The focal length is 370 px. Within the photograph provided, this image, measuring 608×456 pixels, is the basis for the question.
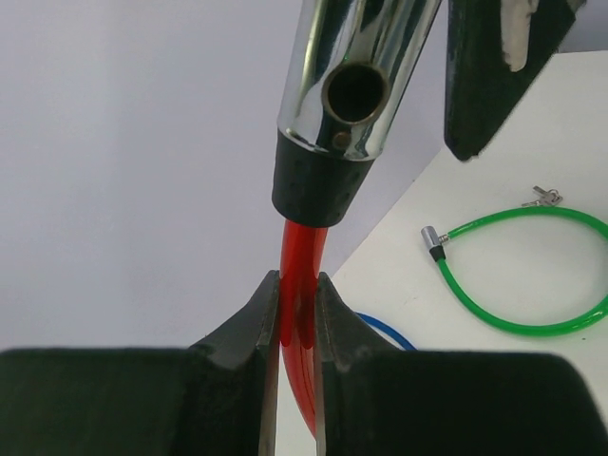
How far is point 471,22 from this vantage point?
9.1cm

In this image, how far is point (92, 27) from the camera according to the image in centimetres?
41.7

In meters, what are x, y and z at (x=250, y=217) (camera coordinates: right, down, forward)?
(-0.089, -0.026, 0.588)

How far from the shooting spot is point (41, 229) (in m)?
0.467

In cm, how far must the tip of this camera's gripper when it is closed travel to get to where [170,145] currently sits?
41.7

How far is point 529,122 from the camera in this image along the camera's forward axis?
1.990 ft

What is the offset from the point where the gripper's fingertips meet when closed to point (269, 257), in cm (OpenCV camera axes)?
(-6.0, 2.3, 48.0)

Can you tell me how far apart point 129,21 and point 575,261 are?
23.80 inches

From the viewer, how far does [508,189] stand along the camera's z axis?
0.560 m

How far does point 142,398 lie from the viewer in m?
0.031

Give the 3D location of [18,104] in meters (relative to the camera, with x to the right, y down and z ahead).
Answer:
(-0.327, -0.146, 0.414)

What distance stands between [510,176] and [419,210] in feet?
0.501

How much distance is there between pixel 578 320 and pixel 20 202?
25.92 inches

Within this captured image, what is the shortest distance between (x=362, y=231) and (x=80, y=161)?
0.465 metres

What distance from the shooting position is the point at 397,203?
2.305 feet

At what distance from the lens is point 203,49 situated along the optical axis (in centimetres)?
47.5

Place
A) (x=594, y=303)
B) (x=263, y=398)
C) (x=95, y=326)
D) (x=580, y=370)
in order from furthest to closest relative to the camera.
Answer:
(x=95, y=326) > (x=594, y=303) > (x=580, y=370) > (x=263, y=398)

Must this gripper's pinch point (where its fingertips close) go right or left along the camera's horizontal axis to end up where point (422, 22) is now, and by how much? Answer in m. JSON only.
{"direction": "right", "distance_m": 0.025}

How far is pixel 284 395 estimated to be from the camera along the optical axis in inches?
24.19

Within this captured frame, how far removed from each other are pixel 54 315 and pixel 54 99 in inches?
11.46

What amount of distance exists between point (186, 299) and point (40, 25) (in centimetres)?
39.7

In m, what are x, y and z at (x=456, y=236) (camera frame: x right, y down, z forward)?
(0.233, 0.004, 0.571)

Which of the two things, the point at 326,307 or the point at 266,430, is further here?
the point at 326,307

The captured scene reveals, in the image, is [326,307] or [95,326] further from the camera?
[95,326]

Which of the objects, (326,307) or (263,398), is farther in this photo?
(326,307)

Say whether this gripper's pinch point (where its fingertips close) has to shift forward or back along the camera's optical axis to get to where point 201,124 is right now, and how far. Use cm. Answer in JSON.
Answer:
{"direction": "forward", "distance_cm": 35.8}

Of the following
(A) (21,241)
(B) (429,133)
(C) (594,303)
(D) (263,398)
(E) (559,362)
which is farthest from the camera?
(B) (429,133)
